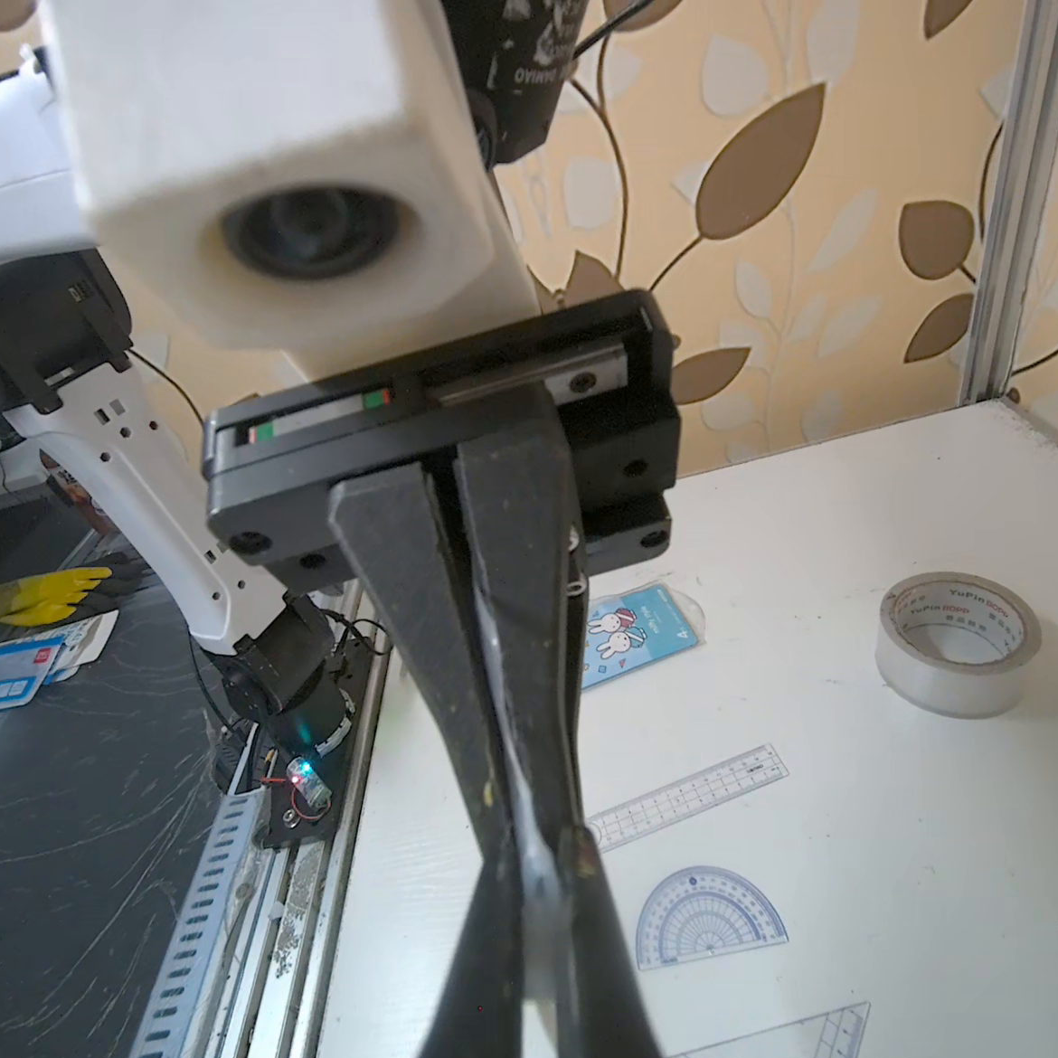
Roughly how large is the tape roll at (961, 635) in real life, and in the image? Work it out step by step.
Real size ≈ 10.3 cm
Edge pixels: (931, 710), (976, 576)
Apparent size = √((976 − 931)² + (710 − 576)²) = 141 px
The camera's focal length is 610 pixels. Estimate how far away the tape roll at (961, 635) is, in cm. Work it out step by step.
Depth = focal length × real size / apparent size = 610 × 10.3 / 141 = 44.6 cm
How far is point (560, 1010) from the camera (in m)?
0.08
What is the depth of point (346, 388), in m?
0.14
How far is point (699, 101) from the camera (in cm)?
57.6
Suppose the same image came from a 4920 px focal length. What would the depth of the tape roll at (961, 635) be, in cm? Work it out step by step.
Depth = focal length × real size / apparent size = 4920 × 10.3 / 141 = 359.4 cm
